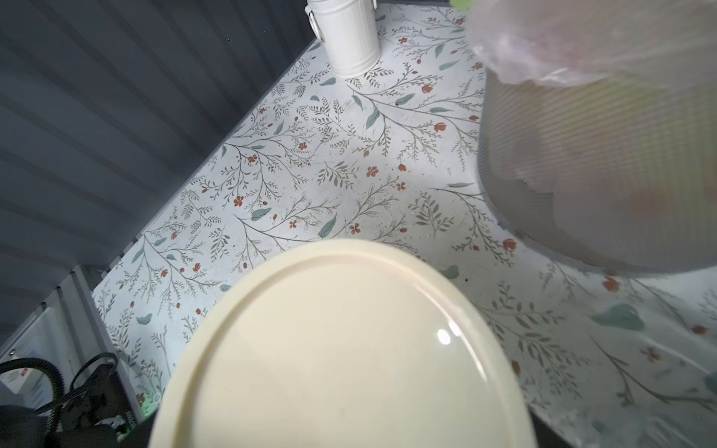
Let me know the depth of point (170, 303). Answer: 34.1 cm.
How far does point (94, 329) lie from the point of view of this shot? Answer: 35.9 cm.
What's the depth of point (607, 236) in this frame? Answer: 17.4 cm.
Point (60, 178) and point (593, 212): which is further from the camera? Answer: Point (60, 178).
what is distance of point (345, 176) to the camera Answer: 34.7 cm.
Report the depth value at point (382, 251). Answer: 6.6 cm.
Point (94, 329) and point (60, 178): distance? Answer: 21.4 cm.
